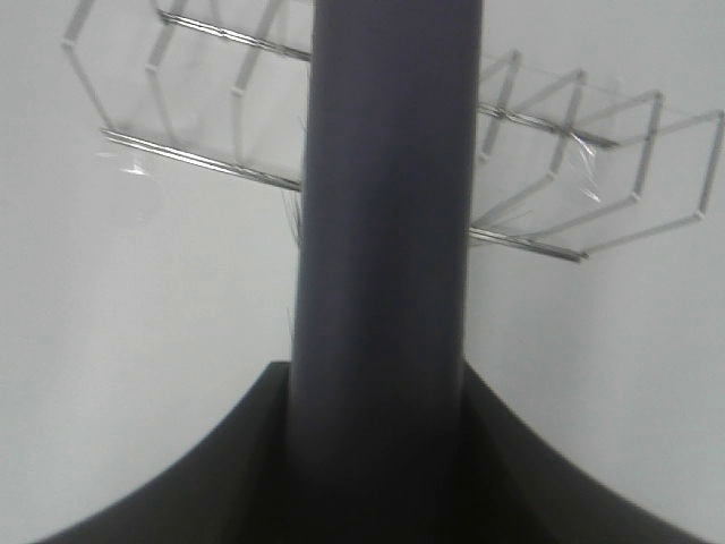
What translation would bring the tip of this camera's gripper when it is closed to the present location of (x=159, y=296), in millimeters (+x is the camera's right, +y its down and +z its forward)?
(-115, -6, 201)

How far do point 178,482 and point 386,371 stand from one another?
34 millimetres

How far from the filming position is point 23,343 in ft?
1.006

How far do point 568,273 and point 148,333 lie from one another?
259mm

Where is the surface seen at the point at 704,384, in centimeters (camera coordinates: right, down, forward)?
(22.5, 8.7, 37.7)

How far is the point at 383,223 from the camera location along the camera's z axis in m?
0.092

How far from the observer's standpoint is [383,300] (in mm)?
91

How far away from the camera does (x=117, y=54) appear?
1.089 ft

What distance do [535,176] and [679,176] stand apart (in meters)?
0.105

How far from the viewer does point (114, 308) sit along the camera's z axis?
31.7cm

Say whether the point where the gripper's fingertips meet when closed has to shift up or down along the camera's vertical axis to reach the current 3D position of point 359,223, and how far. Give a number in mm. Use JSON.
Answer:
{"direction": "up", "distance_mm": 36}

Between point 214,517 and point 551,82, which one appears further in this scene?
point 551,82

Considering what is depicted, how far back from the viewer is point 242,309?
1.079 ft

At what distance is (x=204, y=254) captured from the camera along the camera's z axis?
1.077 feet

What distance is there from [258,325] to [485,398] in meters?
0.246

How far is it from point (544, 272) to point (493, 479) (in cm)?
30.6

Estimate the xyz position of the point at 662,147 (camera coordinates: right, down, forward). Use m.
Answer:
(0.204, -0.071, 0.391)

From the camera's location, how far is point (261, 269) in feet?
1.093

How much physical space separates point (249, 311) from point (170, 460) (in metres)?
0.091

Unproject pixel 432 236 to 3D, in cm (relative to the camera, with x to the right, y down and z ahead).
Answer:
(1.2, -0.3, 9.4)

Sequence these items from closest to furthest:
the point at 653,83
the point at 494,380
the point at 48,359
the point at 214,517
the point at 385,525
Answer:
the point at 214,517 → the point at 385,525 → the point at 48,359 → the point at 494,380 → the point at 653,83

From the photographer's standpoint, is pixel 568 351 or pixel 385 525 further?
pixel 568 351

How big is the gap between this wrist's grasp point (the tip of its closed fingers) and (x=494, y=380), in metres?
0.250

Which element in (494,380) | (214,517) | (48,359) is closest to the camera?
(214,517)

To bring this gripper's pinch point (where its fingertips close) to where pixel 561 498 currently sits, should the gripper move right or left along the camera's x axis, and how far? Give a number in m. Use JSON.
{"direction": "right", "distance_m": 0.024}

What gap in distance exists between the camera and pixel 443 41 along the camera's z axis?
3.79 inches

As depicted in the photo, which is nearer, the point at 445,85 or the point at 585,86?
the point at 445,85
